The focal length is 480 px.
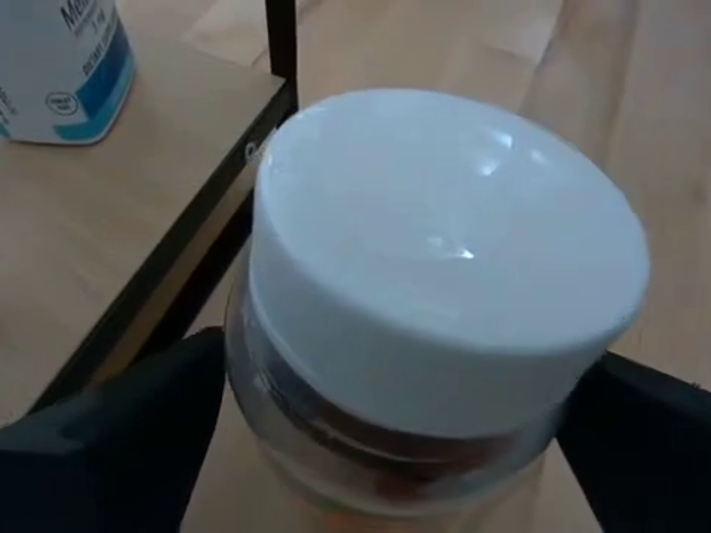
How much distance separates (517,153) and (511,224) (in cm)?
1.6

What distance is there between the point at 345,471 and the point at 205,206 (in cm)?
10.3

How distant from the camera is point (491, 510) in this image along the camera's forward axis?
5.92 inches

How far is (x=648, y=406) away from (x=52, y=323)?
5.30 inches

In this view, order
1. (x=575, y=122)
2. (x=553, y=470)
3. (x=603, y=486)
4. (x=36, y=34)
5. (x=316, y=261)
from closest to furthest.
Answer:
(x=316, y=261) → (x=603, y=486) → (x=36, y=34) → (x=553, y=470) → (x=575, y=122)

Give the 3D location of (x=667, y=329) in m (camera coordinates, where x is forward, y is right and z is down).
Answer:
(0.188, 0.121, 0.024)

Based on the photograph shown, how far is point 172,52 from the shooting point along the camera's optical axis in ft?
0.602

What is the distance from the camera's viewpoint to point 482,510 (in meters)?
0.150

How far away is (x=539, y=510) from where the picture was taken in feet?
0.497

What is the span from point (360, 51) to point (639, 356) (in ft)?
0.666

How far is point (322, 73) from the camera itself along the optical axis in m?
0.253

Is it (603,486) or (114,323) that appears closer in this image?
(603,486)

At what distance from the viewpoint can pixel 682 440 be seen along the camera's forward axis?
6.8 centimetres

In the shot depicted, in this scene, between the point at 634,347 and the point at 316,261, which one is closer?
the point at 316,261

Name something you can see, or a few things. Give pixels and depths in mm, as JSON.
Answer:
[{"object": "white-capped bottle", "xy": [437, 280], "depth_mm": 58}]

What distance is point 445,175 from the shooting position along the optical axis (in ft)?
0.229

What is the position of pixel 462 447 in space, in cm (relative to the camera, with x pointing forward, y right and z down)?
(7.1, 1.6, 2.7)

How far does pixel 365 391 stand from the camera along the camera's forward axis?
62mm
